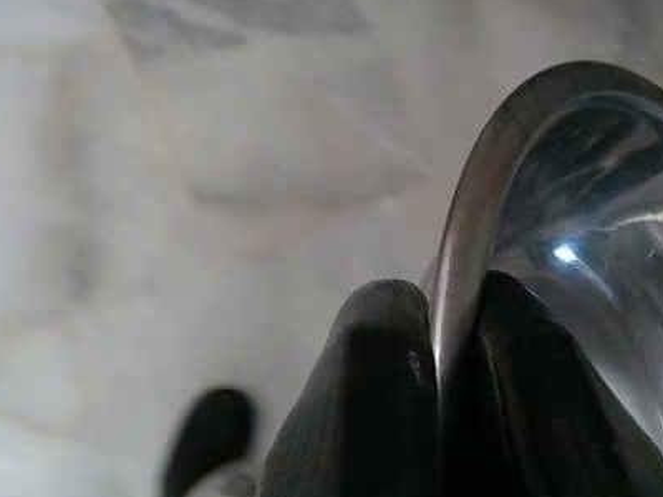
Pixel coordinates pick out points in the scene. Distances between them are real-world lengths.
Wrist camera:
How much is the distance from point (256, 391) to point (226, 216)?
17.6 cm.
Depth order question: does point (645, 188) come after point (90, 133) going away from the camera? (yes/no)
No.
Where along the depth axis is point (0, 360), counting from the camera?
63.1 cm.
Depth to point (193, 199), please.
68.3 cm.
